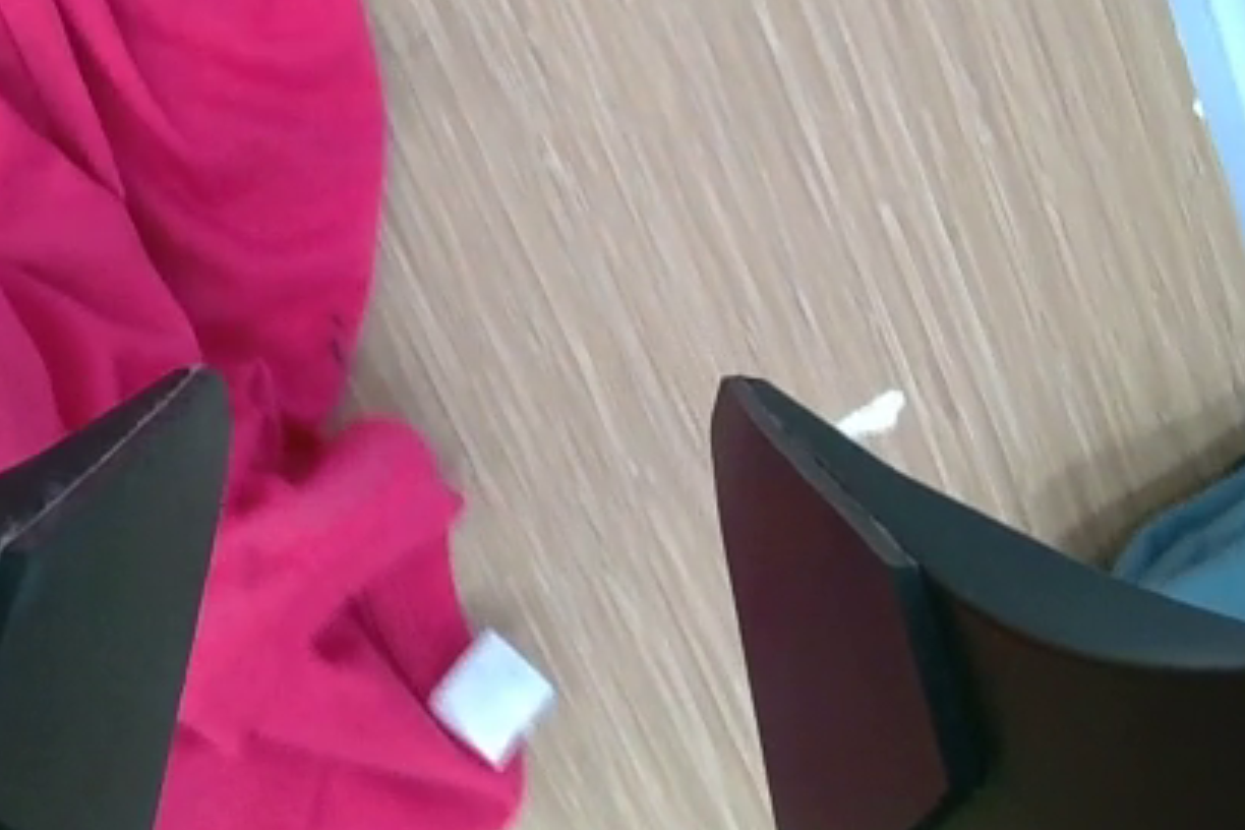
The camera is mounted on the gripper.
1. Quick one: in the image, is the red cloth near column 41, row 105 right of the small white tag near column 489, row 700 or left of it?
left
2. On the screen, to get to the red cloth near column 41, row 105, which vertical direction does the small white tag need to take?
up
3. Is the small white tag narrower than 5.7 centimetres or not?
yep
